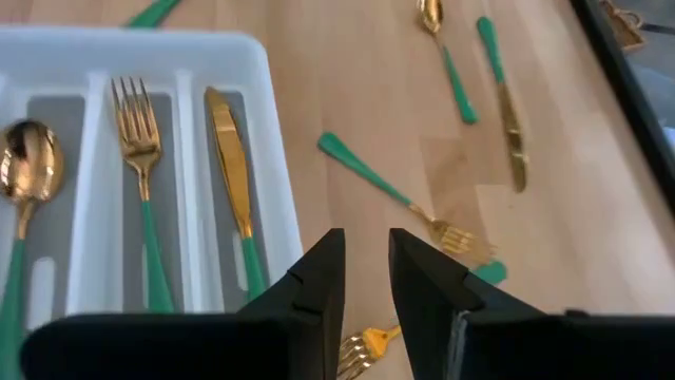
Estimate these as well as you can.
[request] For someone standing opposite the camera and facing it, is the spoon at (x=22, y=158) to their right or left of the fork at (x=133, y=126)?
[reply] right
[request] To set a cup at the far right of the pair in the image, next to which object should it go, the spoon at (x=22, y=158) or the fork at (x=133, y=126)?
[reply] the fork
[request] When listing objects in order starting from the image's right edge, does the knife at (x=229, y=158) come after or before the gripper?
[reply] after
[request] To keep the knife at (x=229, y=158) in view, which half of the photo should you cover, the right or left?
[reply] right
